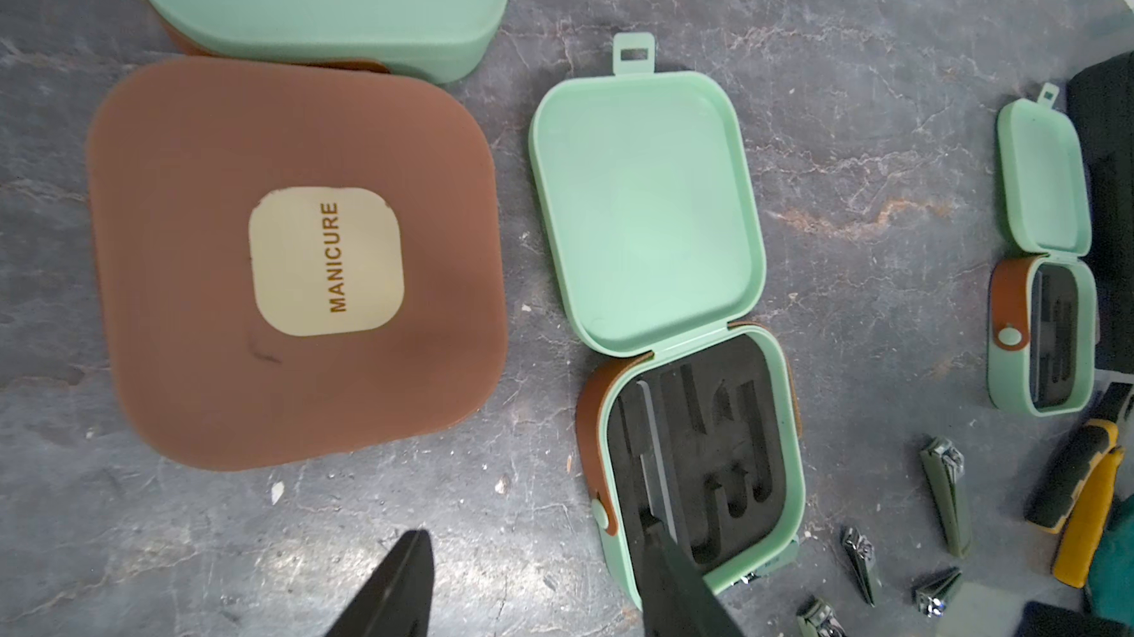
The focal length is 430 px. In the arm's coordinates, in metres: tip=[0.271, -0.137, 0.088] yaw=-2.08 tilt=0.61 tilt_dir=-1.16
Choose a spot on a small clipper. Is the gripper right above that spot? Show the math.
Small clipper: pixel (942, 460)
Where the gripper would land: (453, 455)
Error right in the picture ≈ 0.312 m
Error up in the picture ≈ -0.036 m
Picture right, in the arm's axes = (cos(yaw), sin(yaw)) = (cos(-2.08), sin(-2.08)) = (-0.487, -0.873)
Picture up, in the arm's axes = (-sin(yaw), cos(yaw)) = (0.873, -0.487)
Move = error right × picture right + error up × picture up = 0.312 × (-0.487, -0.873) + (-0.036) × (0.873, -0.487) = (-0.183, -0.255) m
Target = tip + move = (0.271, -0.137) + (-0.183, -0.255) = (0.088, -0.392) m
Length of the move = √((-0.183)² + (-0.255)²) = 0.314 m
Lined up (within 0.02 m)? 0.314 ≥ 0.02, so no
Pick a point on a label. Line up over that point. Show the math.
Label: pixel (321, 234)
Where the gripper would land: (453, 455)
Error right in the picture ≈ -0.045 m
Error up in the picture ≈ 0.072 m
Picture right, in the arm's axes = (cos(yaw), sin(yaw)) = (cos(-2.08), sin(-2.08)) = (-0.487, -0.873)
Picture up, in the arm's axes = (-sin(yaw), cos(yaw)) = (0.873, -0.487)
Move = error right × picture right + error up × picture up = -0.045 × (-0.487, -0.873) + 0.072 × (0.873, -0.487) = (0.085, 0.004) m
Target = tip + move = (0.271, -0.137) + (0.085, 0.004) = (0.356, -0.133) m
Length of the move = √(0.085² + 0.004²) = 0.085 m
Already lined up (within 0.02 m)? 0.085 ≥ 0.02, so no
